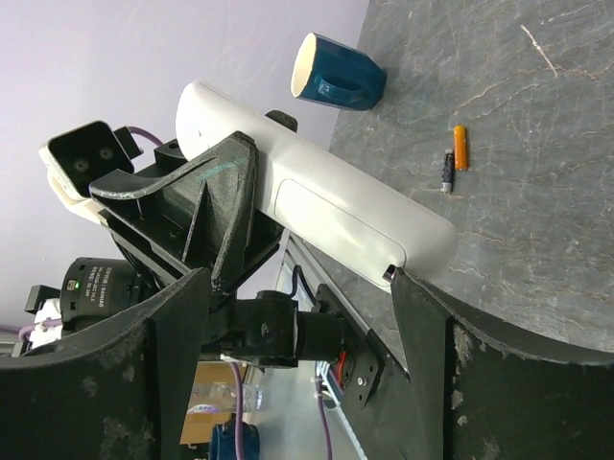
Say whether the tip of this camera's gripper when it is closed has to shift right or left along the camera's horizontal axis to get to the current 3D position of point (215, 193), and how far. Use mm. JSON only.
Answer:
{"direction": "left", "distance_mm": 39}

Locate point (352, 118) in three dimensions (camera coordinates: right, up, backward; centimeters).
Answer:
(7.4, 17.7, -59.0)

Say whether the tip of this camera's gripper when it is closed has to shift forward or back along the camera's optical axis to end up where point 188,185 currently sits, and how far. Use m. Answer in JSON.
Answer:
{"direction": "forward", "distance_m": 0.033}

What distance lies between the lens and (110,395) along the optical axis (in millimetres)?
73

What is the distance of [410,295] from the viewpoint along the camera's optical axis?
126 mm

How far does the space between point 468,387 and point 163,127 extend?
2.133 feet

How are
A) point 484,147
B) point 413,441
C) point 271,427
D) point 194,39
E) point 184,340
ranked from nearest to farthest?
point 184,340 < point 484,147 < point 413,441 < point 194,39 < point 271,427

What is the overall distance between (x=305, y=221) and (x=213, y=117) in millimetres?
62

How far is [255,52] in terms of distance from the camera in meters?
0.631

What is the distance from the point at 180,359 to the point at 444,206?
312mm

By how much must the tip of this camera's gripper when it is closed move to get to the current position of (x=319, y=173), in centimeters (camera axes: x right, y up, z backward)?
(0.8, 4.1, -0.3)

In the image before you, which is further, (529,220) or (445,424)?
(529,220)

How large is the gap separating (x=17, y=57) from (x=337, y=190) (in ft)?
2.079

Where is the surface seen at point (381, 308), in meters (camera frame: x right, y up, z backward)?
(0.089, -0.091, -0.439)

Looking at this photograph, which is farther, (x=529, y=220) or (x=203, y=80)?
(x=203, y=80)

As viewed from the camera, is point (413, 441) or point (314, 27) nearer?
point (413, 441)

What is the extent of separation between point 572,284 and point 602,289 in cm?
1.8

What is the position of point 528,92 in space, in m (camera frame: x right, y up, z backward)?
(0.177, 0.110, -0.295)

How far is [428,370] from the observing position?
0.356 feet

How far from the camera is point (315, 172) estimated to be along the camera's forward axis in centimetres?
15.2

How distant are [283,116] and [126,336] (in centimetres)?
11.7

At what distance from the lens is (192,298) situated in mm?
126

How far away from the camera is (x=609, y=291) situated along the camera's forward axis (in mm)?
222

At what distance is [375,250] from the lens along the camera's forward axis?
149 millimetres

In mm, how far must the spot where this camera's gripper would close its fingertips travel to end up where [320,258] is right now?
478

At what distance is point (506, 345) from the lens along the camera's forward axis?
0.074m

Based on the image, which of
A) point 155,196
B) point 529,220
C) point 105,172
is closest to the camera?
point 155,196
